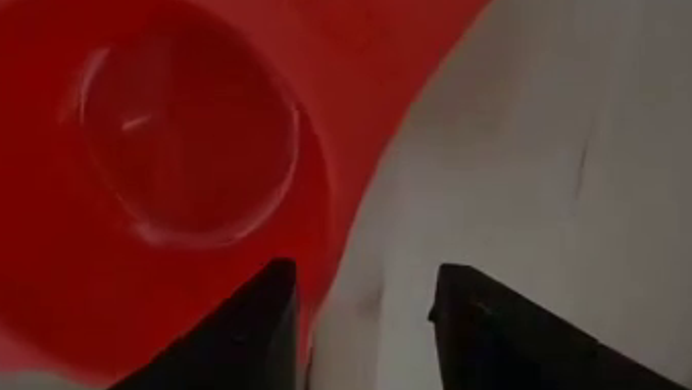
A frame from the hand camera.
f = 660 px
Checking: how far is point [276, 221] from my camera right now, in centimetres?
Estimated at 15.5cm.
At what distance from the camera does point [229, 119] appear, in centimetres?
About 15.0cm from the camera.
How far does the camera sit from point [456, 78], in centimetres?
I'd estimate 14.8cm.
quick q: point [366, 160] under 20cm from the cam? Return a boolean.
True
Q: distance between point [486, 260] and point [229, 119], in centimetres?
My estimate is 7.0cm.
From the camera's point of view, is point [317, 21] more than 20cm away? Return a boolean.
False
